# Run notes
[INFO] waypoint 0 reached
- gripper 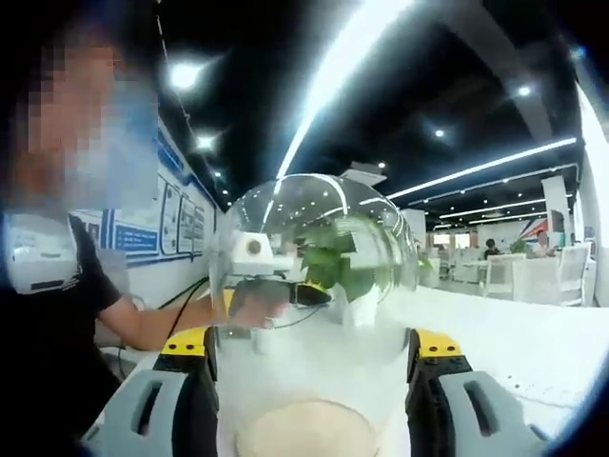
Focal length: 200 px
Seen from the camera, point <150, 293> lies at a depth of 1.9 m.
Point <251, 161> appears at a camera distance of 3.8 m.
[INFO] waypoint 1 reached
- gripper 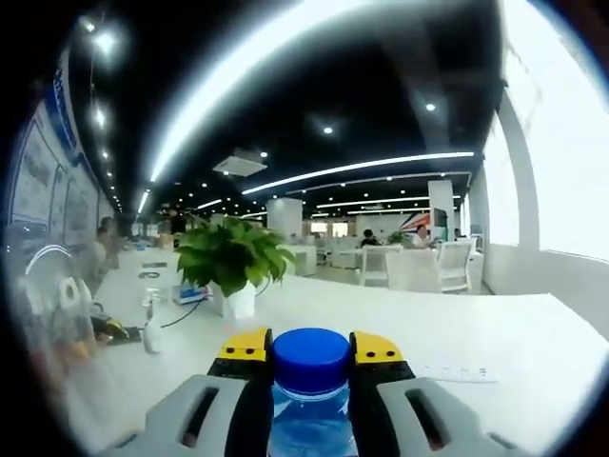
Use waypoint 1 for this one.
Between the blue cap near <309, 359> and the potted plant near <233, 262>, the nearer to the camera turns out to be the blue cap.
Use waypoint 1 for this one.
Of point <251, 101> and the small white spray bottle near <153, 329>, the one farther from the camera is point <251, 101>.
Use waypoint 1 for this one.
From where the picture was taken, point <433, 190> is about 4.5 m away.
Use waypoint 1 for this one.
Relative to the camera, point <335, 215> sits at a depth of 5.3 m.
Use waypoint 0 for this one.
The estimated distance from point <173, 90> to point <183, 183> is 1.9 m.
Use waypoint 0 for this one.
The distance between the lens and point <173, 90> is 1.6 m.
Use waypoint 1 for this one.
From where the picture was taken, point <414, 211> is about 5.0 m away.
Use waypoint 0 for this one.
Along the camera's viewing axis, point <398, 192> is 4.6 m out.
